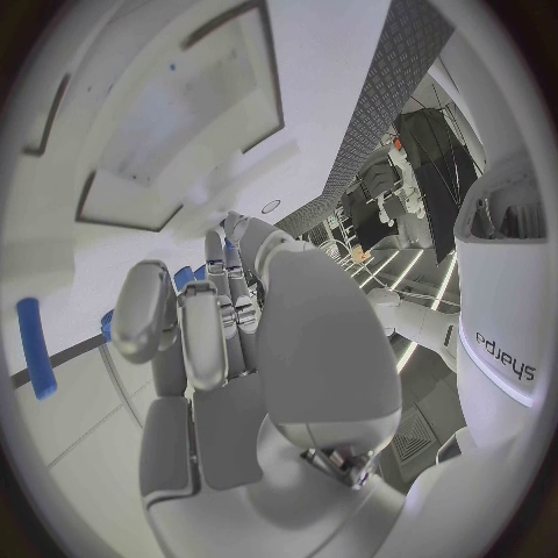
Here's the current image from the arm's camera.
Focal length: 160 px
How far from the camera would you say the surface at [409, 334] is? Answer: Approximately 351 millimeters.
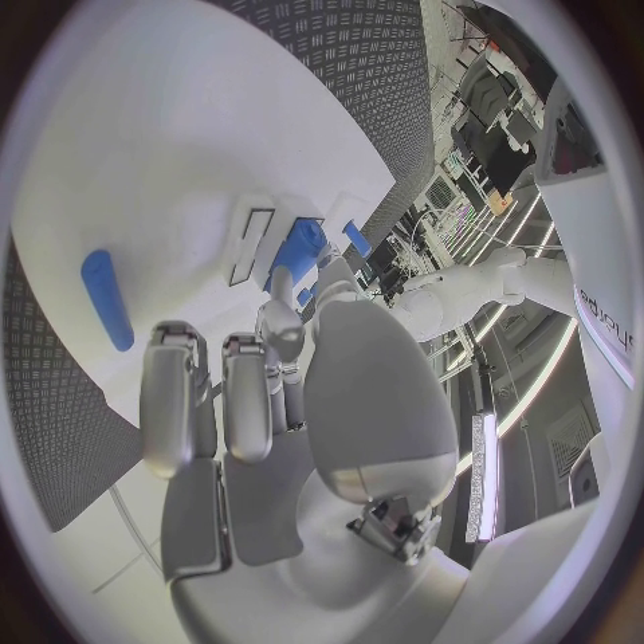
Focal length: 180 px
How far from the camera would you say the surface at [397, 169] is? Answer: Approximately 233 millimeters.
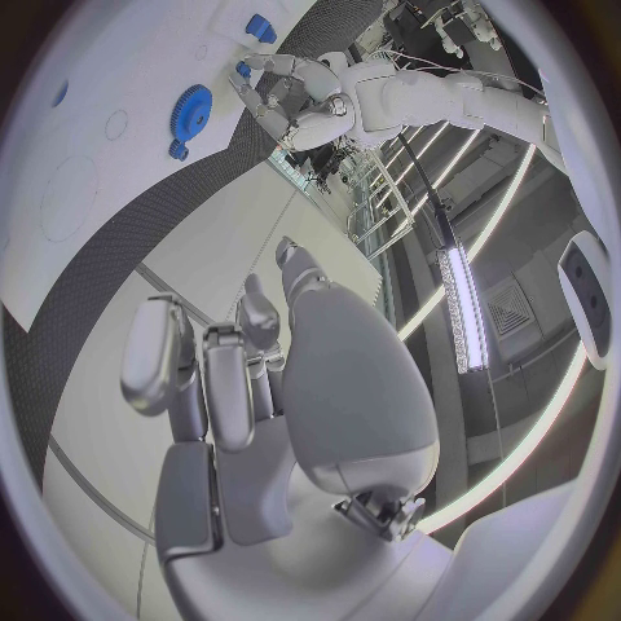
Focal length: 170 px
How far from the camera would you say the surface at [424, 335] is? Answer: Approximately 2026 millimeters.
